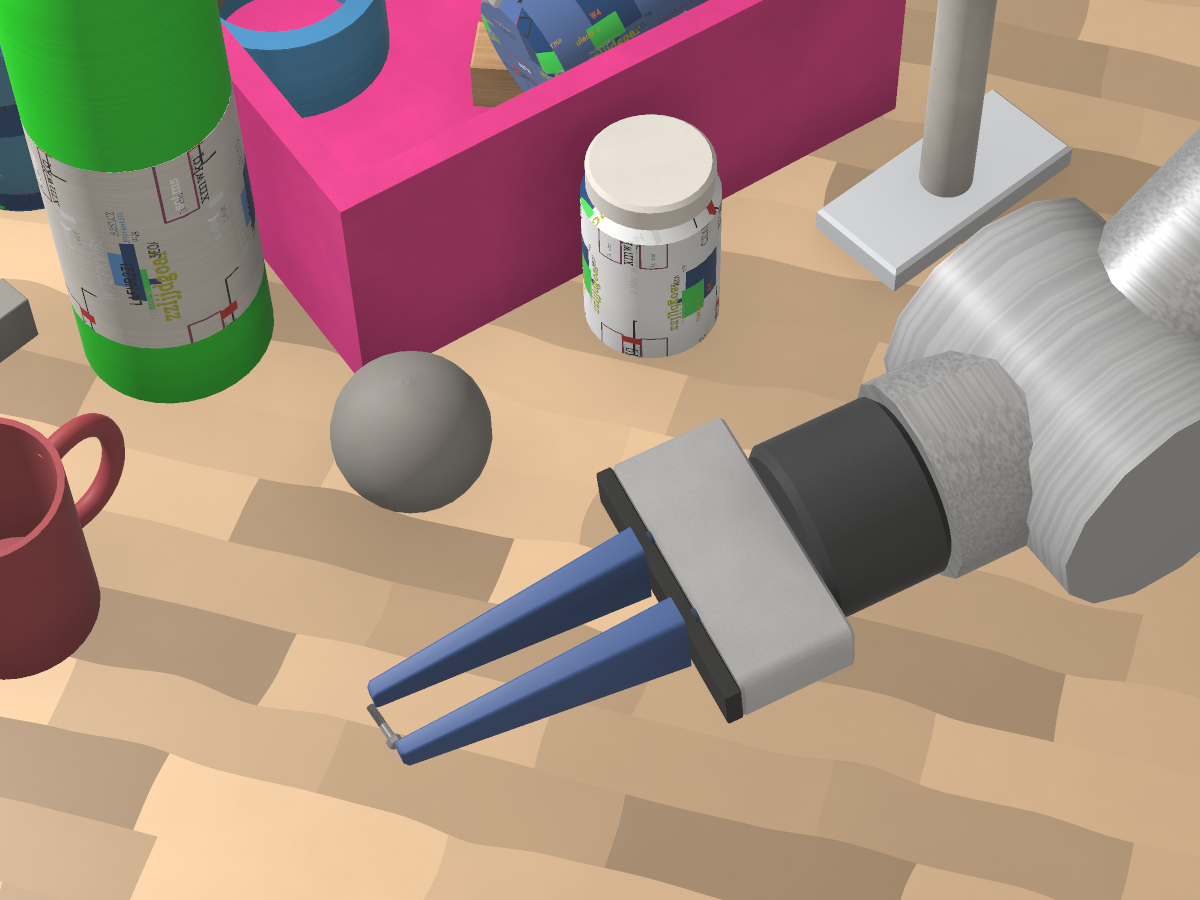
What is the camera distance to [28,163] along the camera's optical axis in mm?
1282

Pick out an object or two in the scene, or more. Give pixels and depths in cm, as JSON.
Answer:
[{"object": "jar", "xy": [651, 236], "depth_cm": 118.2}, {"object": "ball", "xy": [411, 431], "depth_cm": 115.3}]

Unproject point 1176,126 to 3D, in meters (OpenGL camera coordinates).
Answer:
(0.278, 0.156, -1.331)

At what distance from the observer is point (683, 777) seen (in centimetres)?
112.6

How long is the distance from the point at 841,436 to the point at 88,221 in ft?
1.234

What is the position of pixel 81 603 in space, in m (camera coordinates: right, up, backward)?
(-0.217, -0.064, -1.154)

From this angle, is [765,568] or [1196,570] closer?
[765,568]

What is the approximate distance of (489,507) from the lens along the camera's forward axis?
47.51 inches

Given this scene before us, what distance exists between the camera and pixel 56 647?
1154 mm

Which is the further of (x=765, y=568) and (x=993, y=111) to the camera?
(x=993, y=111)

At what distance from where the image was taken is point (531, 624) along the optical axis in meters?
0.935

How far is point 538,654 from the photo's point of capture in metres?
1.162

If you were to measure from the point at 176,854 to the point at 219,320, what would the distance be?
0.793ft

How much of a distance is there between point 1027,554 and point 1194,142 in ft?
0.909

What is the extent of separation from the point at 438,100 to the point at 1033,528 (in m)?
0.509

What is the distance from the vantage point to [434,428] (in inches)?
45.49

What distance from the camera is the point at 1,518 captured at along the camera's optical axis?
118.5 centimetres

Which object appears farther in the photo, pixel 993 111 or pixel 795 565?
pixel 993 111
